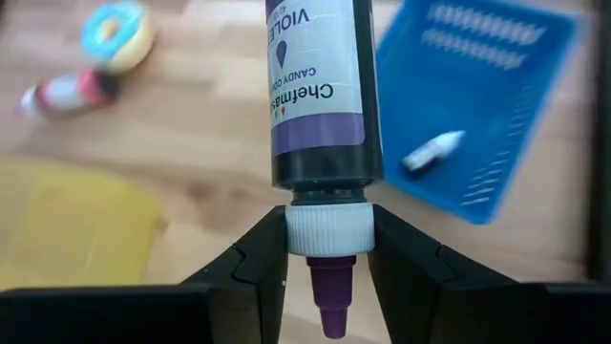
**Question:** camera to the violet label at (320, 91) distance pls
A: 63 mm B: 91 mm C: 44 mm
**Answer:** B

**Question:** Out of the small white bottle at (432, 151) and the spot at pixel (259, 290), which one is the farther away?
A: the small white bottle at (432, 151) B: the spot at pixel (259, 290)
**Answer:** A

**Question:** What's the range from the camera to the spot at pixel (84, 83)?
A: 323 mm B: 603 mm
**Answer:** A

**Question:** Where along the depth axis is the spot at pixel (298, 28), counting from the camera?
A: 93 mm B: 151 mm
**Answer:** A

**Question:** Guess how far the spot at pixel (598, 165) is from the lens.
A: 707 mm B: 395 mm C: 221 mm D: 1265 mm
**Answer:** C

**Question:** Let me know whether the spot at pixel (117, 148) is farther from the camera than 400 mm.
A: No B: Yes
**Answer:** A

